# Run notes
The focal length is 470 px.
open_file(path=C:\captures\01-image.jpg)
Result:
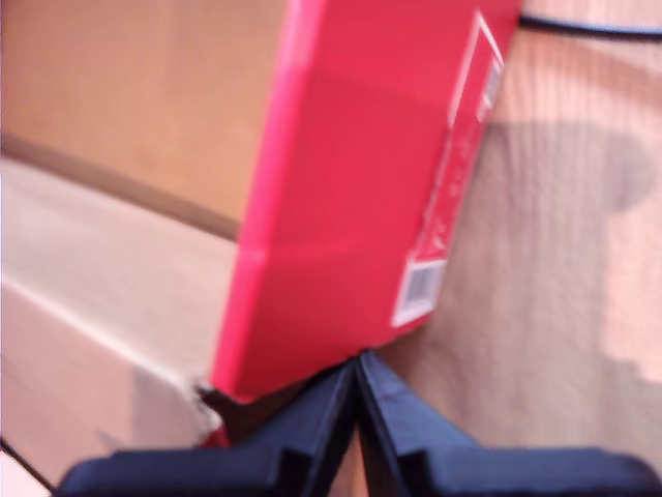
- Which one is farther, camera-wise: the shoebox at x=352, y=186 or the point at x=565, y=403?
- The point at x=565, y=403
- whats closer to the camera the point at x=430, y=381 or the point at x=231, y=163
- The point at x=430, y=381
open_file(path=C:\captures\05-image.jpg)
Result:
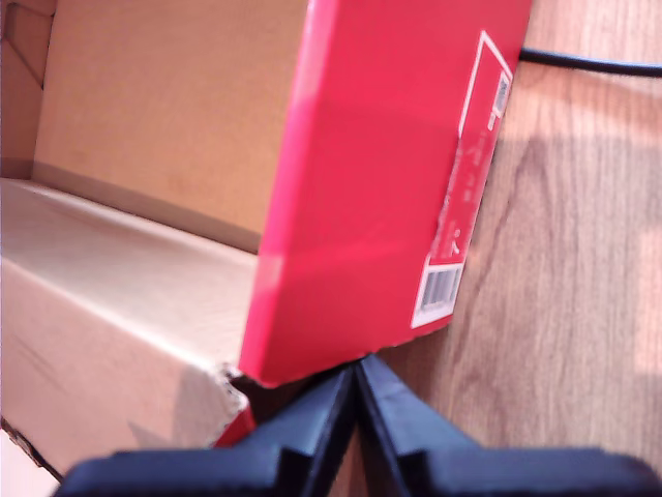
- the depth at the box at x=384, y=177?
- 10.8 centimetres
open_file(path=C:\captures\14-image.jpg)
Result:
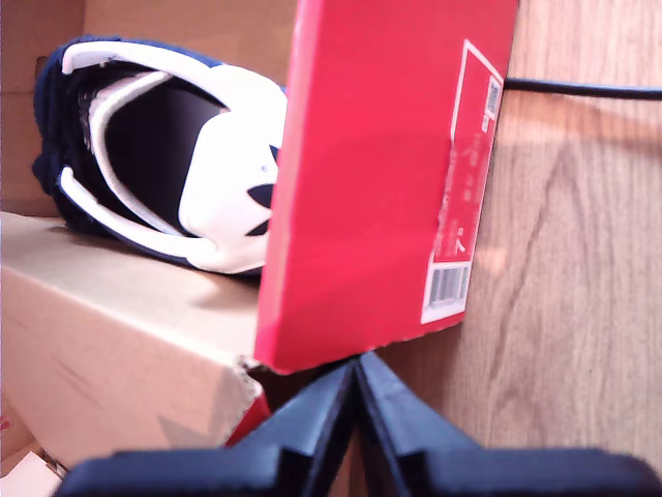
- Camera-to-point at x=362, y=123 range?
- 10.4 centimetres
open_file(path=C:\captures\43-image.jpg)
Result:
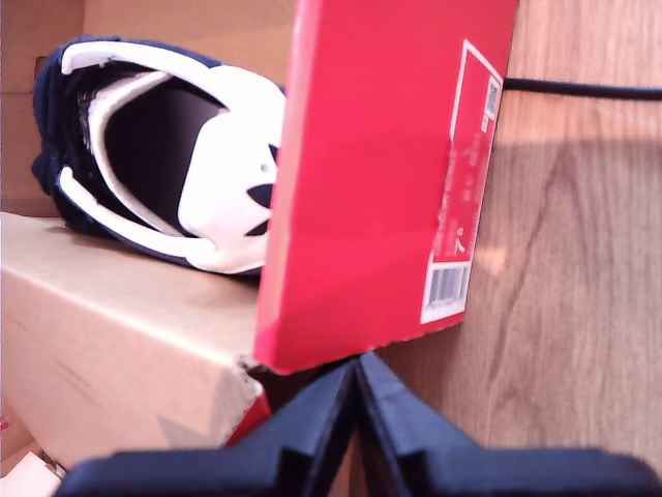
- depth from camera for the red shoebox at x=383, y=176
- 11.4 centimetres
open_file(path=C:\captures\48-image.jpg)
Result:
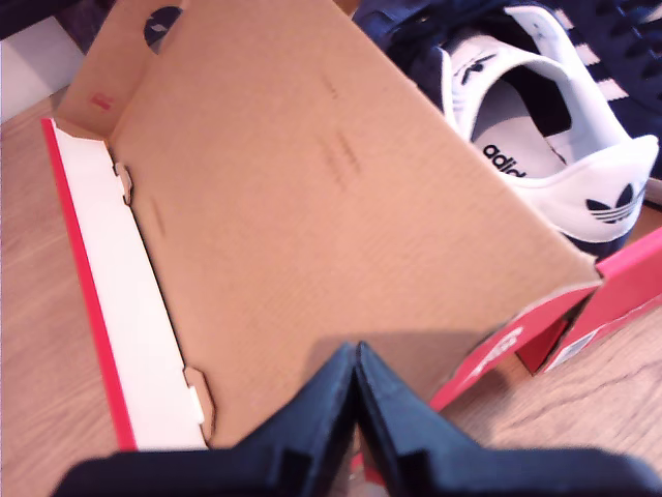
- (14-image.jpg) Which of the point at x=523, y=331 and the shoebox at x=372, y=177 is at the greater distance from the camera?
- The point at x=523, y=331
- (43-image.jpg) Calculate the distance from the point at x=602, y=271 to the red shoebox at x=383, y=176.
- 9.4 centimetres
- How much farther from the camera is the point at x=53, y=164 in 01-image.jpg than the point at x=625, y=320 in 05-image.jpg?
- 14.3 centimetres
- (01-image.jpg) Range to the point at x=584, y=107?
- 15.4 centimetres
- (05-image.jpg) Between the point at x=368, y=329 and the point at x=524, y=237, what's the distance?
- 8.1 centimetres
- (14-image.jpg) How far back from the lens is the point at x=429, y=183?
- 13.6 centimetres
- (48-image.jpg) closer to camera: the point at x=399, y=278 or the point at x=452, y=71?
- The point at x=399, y=278
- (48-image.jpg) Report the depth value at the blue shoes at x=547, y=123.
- 26.6 centimetres
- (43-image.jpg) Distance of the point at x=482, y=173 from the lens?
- 17.3 centimetres
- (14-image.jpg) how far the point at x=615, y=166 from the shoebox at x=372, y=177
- 9.9 centimetres
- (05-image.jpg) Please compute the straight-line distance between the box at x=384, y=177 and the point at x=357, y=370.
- 4.6 centimetres
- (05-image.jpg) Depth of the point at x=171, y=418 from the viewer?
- 9.7 centimetres
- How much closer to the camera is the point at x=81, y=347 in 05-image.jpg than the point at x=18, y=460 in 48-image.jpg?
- 16.8 centimetres
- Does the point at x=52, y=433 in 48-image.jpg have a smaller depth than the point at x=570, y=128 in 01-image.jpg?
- Nope
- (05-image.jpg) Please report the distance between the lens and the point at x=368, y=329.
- 11.9 centimetres
